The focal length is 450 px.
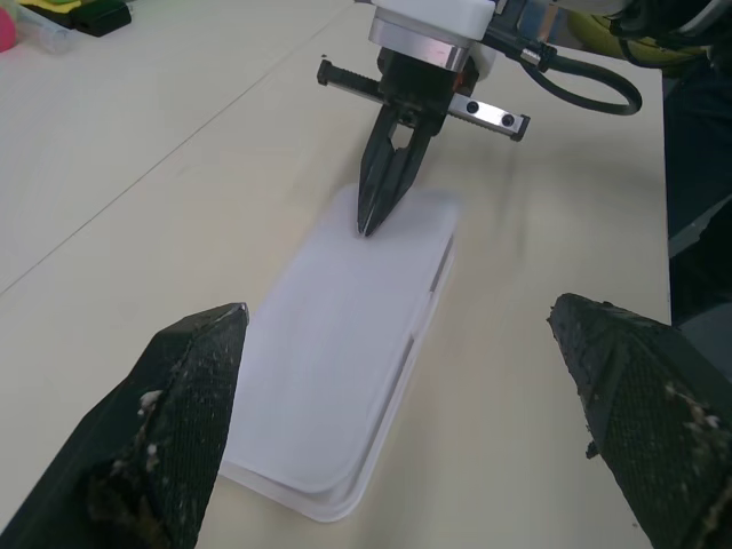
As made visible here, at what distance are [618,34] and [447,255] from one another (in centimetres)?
17.4

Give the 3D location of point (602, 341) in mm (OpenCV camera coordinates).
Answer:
(43, 12, 82)

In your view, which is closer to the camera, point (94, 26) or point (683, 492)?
point (683, 492)

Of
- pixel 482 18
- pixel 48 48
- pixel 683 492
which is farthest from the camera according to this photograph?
pixel 48 48

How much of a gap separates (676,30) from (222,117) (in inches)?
14.28

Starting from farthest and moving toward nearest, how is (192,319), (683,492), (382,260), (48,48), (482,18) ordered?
1. (48,48)
2. (382,260)
3. (482,18)
4. (192,319)
5. (683,492)

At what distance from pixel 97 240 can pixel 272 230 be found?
121 mm

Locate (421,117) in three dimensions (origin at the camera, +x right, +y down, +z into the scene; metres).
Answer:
(0.034, -0.096, 0.275)

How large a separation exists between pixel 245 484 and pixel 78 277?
0.585ft

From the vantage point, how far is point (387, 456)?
0.229 metres

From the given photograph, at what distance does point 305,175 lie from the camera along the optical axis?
0.369 meters

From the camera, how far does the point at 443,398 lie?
0.250m

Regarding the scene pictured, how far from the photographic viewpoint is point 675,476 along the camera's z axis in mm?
63

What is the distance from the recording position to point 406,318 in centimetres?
27.4

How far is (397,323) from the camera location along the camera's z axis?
0.888 ft

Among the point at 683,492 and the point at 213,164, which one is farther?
the point at 213,164

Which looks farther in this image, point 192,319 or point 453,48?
point 453,48

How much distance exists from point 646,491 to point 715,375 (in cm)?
2.1

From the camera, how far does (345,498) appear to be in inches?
8.49

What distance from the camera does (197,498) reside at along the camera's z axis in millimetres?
70

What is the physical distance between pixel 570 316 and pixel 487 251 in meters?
0.232

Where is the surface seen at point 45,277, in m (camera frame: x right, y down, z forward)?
(-0.206, 0.001, 0.290)

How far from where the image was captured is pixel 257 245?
0.309 meters
